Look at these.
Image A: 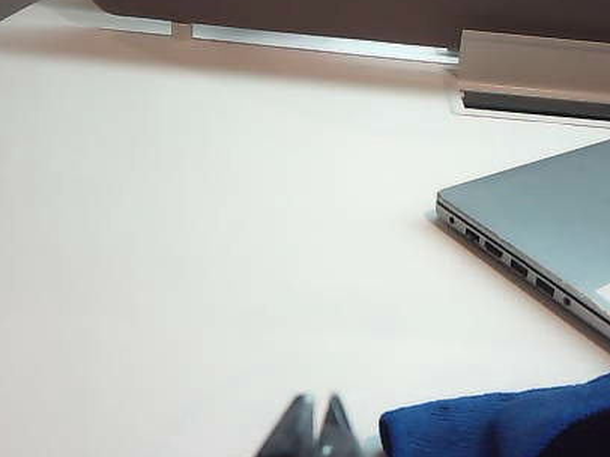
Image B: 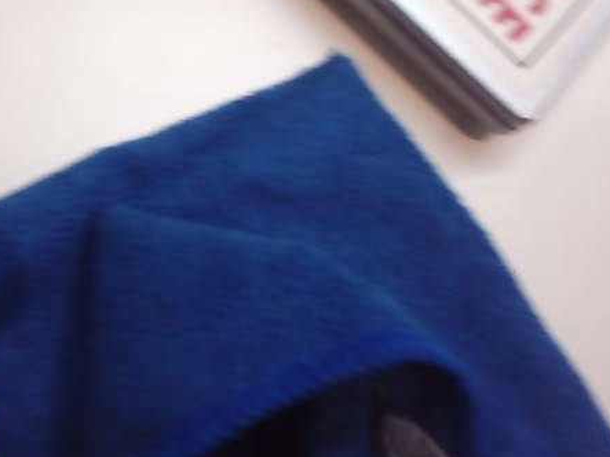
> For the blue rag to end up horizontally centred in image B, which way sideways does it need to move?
right
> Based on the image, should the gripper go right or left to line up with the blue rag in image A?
right
